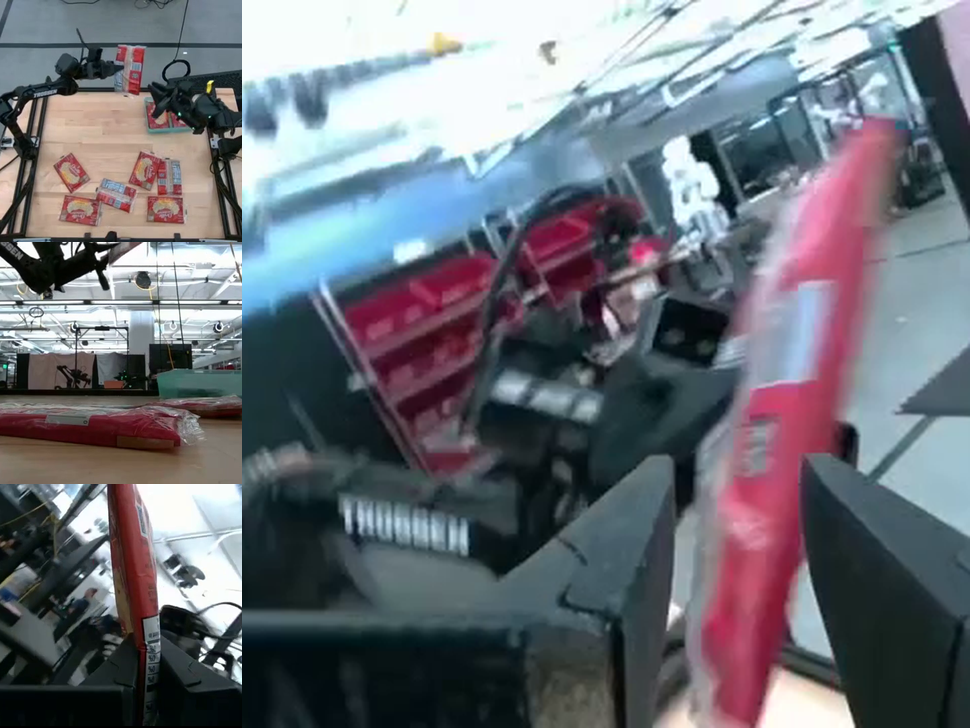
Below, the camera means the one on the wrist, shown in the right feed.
Please give distance of the spot at (687, 102) from the red bag at (787, 405). In cm, please. Digits only.
Answer:
487
From the camera, how far is the red bag at (787, 405)? In cm, please. Digits only.
Answer:
17
How far does the camera sit from the spot at (423, 66)? In cm, please. Digits only.
Answer:
397
Which is farther out, the spot at (411, 403) or the spot at (721, 73)?
Answer:
spot at (721, 73)
